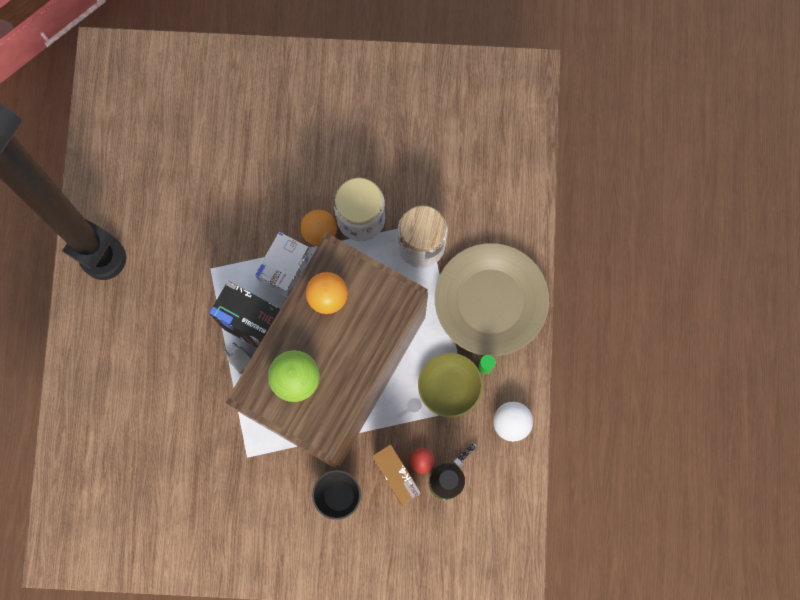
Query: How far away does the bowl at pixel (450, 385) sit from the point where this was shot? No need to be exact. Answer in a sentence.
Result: The bowl at pixel (450, 385) sits 7ft from the camera.
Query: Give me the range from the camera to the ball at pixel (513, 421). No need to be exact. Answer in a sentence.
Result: From the viewpoint of this photo, the ball at pixel (513, 421) is 7ft away.
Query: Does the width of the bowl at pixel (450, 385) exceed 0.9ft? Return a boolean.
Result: false
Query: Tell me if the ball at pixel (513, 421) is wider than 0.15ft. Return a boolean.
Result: true
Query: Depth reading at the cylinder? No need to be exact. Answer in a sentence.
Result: The cylinder is at a depth of 7ft.
